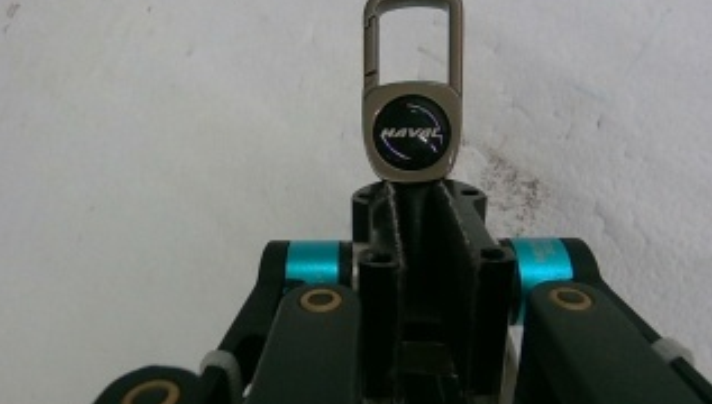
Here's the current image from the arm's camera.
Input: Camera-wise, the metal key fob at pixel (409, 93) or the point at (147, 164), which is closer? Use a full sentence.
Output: Of the point at (147, 164) and the metal key fob at pixel (409, 93), the one nearer the lens is the metal key fob at pixel (409, 93).
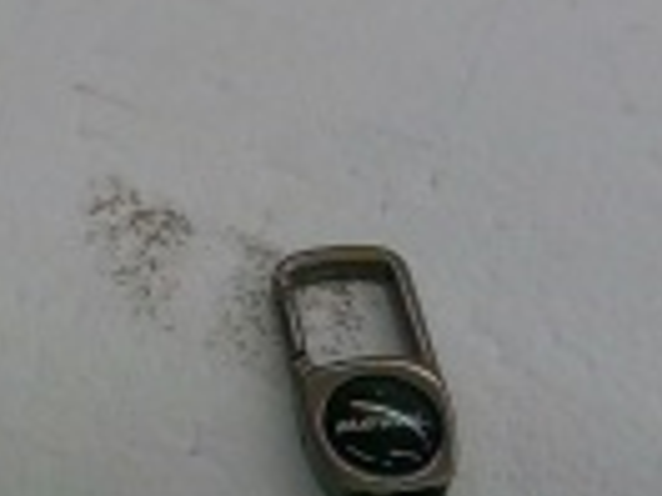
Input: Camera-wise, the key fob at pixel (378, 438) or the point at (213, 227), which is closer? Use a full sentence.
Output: Of the point at (213, 227) and the key fob at pixel (378, 438), the one nearer the lens is the key fob at pixel (378, 438).
